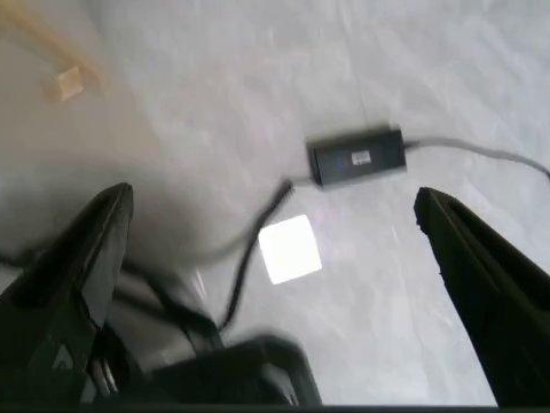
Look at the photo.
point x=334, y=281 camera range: 88.3 cm
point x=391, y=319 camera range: 92.9 cm
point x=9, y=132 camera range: 73.1 cm
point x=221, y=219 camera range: 81.6 cm
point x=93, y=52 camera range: 73.9 cm
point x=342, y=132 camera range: 82.2 cm
